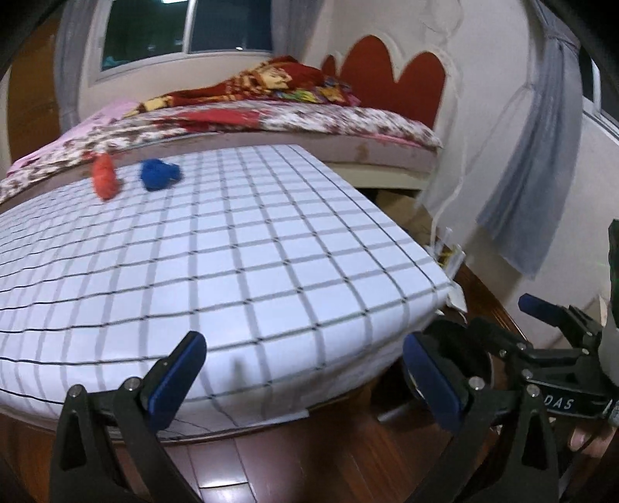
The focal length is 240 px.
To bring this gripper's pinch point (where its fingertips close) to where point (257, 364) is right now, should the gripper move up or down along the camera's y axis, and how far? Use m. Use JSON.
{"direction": "down", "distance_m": 0.038}

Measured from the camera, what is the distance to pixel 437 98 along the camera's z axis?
741 mm

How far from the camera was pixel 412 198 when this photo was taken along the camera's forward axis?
1.019m

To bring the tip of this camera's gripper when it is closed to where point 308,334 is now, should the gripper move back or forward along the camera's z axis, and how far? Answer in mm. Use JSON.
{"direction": "forward", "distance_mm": 45}

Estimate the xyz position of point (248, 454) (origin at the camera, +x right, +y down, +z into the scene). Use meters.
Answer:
(-0.118, 0.425, 0.395)

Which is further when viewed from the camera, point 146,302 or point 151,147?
point 151,147

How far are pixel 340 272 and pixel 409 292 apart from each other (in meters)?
0.072

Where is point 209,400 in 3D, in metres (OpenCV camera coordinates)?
(-0.072, 0.106, 0.152)

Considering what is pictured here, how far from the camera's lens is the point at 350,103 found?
48.99 inches

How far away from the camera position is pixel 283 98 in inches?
46.00

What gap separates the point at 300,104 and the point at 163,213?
1122 millimetres

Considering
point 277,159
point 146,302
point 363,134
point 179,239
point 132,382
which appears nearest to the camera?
point 132,382

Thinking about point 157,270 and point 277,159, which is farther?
point 277,159

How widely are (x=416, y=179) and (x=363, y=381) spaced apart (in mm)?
928

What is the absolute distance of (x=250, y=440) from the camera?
42.0cm

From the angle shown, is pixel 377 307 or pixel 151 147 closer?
pixel 377 307

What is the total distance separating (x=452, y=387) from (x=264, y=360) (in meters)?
0.130

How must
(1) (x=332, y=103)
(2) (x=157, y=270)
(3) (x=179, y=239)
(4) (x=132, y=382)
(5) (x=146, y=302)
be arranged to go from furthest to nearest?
(1) (x=332, y=103)
(3) (x=179, y=239)
(2) (x=157, y=270)
(5) (x=146, y=302)
(4) (x=132, y=382)

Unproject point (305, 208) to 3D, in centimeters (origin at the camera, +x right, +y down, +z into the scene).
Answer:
(0.5, -7.6, 31.6)

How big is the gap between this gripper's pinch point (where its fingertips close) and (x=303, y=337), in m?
0.048

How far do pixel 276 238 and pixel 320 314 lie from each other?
10.8 cm

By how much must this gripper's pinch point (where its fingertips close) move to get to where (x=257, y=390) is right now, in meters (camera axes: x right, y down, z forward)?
(-0.035, 0.066, 0.037)

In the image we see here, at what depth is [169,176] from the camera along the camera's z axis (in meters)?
0.338

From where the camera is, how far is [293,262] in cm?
23.2

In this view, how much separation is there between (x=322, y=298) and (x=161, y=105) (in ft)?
4.680

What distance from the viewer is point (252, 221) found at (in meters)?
0.282

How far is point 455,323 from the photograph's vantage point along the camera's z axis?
439 millimetres
